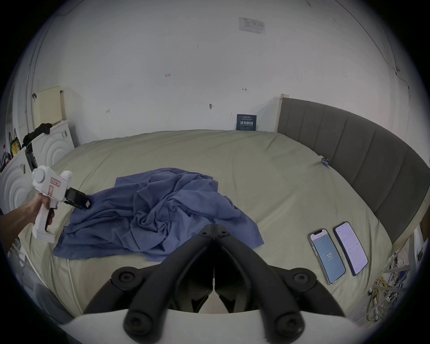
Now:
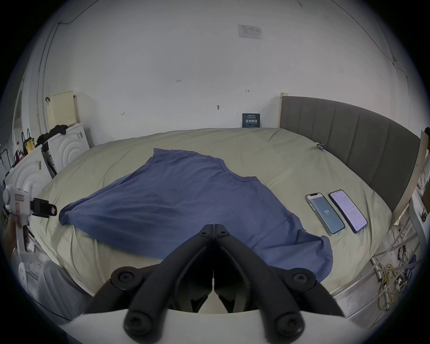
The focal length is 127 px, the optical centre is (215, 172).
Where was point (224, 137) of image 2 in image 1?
[216, 143]
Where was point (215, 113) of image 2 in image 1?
[207, 113]
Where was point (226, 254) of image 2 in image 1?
on the gripper
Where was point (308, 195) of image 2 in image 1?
[312, 234]
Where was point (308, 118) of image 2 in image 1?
[312, 126]
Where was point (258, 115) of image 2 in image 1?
[254, 116]
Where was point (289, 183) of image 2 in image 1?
[290, 217]
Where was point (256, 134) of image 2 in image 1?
[251, 140]
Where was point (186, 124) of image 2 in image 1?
[175, 124]
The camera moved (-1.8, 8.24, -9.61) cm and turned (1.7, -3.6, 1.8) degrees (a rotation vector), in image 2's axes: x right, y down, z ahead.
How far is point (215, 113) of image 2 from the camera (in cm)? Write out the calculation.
Match in image 1: (207, 113)
Lens distortion: small
Corrected for the turn = (207, 113) rotated by (-1.7, 3.6, -1.8) degrees = (213, 118)
Shift in y = 118 − 113 = 5 px, too small to triangulate
Estimated depth ≈ 108.0 cm
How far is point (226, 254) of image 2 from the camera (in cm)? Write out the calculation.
Match in image 1: it moves with the camera, so can't triangulate
Estimated depth ≈ 7.0 cm
